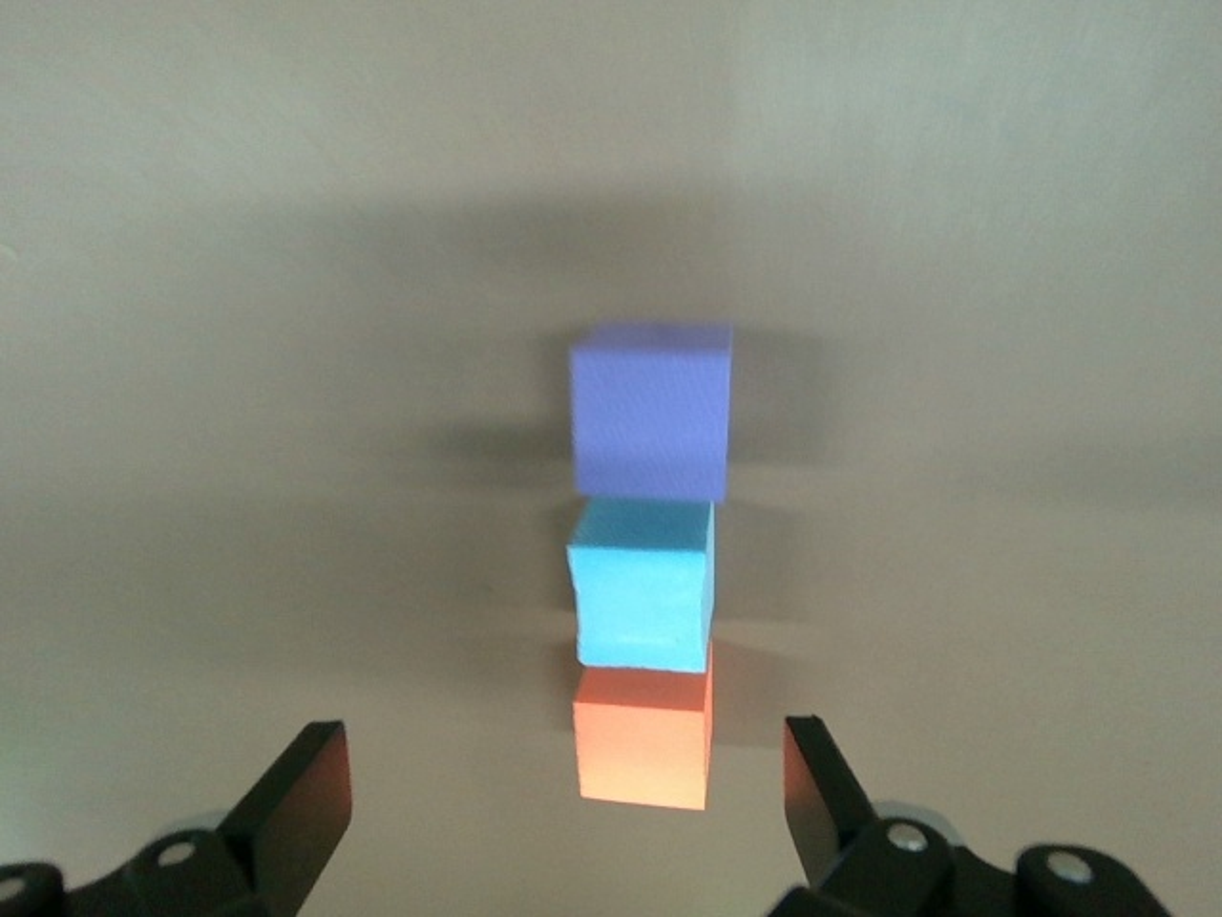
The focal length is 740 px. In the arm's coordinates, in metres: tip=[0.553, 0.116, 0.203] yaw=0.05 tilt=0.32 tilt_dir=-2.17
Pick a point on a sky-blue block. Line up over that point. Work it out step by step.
Sky-blue block: at (638, 553)
Where the gripper would land: (652, 491)
Gap right in the picture ≈ -0.005 m
Gap up in the picture ≈ -0.027 m
Picture right, in the arm's axes = (cos(yaw), sin(yaw)) = (cos(0.05), sin(0.05)) = (0.999, 0.050)
Picture up, in the arm's axes = (-sin(yaw), cos(yaw)) = (-0.050, 0.999)
Move = gap right · picture right + gap up · picture up = -0.005 · (0.999, 0.050) + (-0.027) · (-0.050, 0.999) = (-0.004, -0.027) m
Goal = tip + move = (0.553, 0.116) + (-0.004, -0.027) = (0.549, 0.089) m
Length of the move = √((-0.004)² + (-0.027)²) = 0.027 m
Lined up to begin with (within 0.02 m)? 0.027 ≥ 0.02, so no
